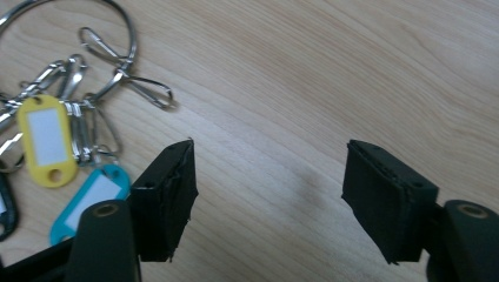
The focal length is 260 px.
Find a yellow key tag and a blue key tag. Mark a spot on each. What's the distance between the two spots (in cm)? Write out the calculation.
Yellow key tag: at (42, 115), depth: about 12.8 cm
Blue key tag: at (106, 185), depth: about 12.5 cm
Offset in the image plane: about 4.8 cm
Depth offset = 12.8 - 12.5 = 0.3 cm
Straight-line distance = sqrt(offset in the image plane^2 + depth offset^2) = sqrt(4.8^2 + 0.3^2) = 4.8 cm
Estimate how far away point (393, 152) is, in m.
0.141
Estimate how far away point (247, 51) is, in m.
0.154
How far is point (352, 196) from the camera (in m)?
0.093
